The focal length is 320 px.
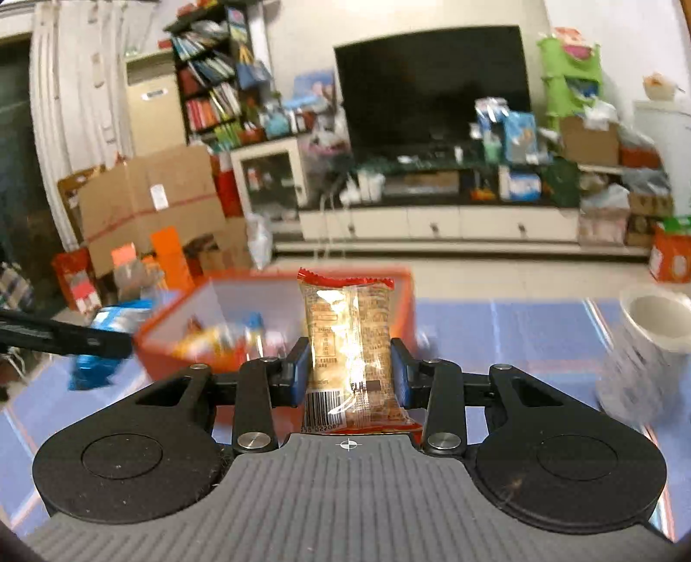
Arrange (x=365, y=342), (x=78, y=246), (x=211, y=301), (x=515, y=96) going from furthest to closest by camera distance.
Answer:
(x=78, y=246), (x=515, y=96), (x=211, y=301), (x=365, y=342)

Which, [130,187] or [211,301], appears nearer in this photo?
[211,301]

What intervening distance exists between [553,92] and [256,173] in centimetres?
175.2

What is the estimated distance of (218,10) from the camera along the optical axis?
1.515 m

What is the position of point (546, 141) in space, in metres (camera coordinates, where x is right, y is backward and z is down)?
(1.055, -1.343, -0.725)

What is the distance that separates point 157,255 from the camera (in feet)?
4.517

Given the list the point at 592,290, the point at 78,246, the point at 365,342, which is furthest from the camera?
the point at 78,246

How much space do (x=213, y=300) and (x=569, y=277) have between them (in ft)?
4.461

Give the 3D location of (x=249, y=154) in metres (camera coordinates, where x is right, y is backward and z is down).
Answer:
(-0.559, -1.716, -0.725)

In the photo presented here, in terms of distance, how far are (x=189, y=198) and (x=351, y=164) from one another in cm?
89.5

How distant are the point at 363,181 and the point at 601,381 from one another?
4.655ft

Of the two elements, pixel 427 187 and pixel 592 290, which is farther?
pixel 427 187

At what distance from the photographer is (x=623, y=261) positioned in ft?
3.745

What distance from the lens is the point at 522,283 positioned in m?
1.201

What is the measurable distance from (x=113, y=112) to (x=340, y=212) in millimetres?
1920

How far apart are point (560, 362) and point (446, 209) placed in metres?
1.154

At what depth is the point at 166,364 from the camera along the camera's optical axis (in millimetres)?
276

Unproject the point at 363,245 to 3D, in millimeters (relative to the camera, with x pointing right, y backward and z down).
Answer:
(86, -1589, -177)

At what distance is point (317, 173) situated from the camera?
168.4cm

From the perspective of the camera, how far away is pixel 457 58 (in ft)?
4.114

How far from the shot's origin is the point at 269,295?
0.417 m

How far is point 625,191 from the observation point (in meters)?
0.983

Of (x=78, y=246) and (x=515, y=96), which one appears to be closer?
(x=515, y=96)
